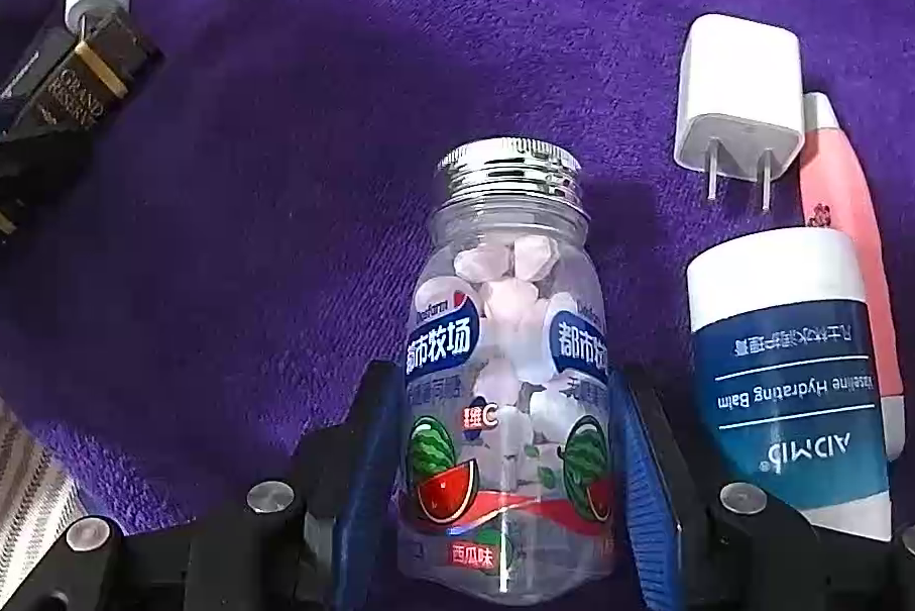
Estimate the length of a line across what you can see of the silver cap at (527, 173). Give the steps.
Actual span ~ 2.7 cm
Edge pixels: (438, 167), (578, 177)
Span in the image = sqrt((578 - 438)**2 + (177 - 167)**2) = 140 px
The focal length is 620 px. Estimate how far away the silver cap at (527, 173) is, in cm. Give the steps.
Distance = focal length * actual span / span in the image = 620 * 2.7 / 140 = 12.0 cm
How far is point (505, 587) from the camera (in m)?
0.084
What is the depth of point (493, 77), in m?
0.157
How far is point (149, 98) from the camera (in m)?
0.161
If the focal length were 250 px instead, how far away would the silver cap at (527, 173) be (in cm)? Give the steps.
Distance = focal length * actual span / span in the image = 250 * 2.7 / 140 = 4.8 cm
